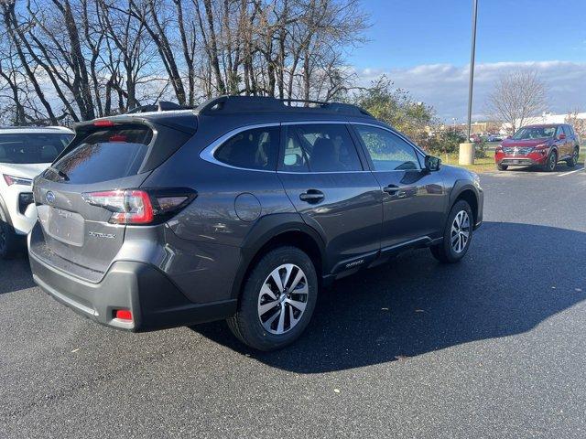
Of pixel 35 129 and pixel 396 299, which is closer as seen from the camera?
pixel 396 299

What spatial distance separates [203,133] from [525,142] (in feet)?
55.1

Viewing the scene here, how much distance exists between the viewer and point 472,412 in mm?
2648

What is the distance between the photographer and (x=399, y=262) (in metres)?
5.62

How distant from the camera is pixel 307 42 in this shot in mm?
20109

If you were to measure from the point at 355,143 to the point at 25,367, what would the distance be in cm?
321

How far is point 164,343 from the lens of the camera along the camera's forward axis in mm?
3533

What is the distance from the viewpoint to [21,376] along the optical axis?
3076 mm

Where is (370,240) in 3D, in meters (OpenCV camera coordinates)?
(0.71, 0.19, 4.09)

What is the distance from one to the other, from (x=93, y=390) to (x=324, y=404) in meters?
1.50

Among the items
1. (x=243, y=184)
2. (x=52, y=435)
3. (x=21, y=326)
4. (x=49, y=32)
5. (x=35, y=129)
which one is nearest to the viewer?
(x=52, y=435)

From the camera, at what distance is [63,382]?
2.99 metres

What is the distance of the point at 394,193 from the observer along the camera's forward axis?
4.28m

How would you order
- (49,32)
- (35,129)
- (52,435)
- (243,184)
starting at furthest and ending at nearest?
(49,32) > (35,129) > (243,184) > (52,435)

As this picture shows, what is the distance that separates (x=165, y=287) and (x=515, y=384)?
2.34 m

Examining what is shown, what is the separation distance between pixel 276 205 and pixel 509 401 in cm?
196

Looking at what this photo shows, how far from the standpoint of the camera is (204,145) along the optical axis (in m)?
2.97

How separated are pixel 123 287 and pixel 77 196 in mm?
780

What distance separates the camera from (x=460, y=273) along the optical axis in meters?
5.15

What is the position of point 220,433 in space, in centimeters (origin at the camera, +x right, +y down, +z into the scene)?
(-41, 120, 250)

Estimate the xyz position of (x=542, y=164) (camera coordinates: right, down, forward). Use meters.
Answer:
(9.23, -2.05, 16.48)

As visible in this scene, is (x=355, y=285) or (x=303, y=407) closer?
(x=303, y=407)
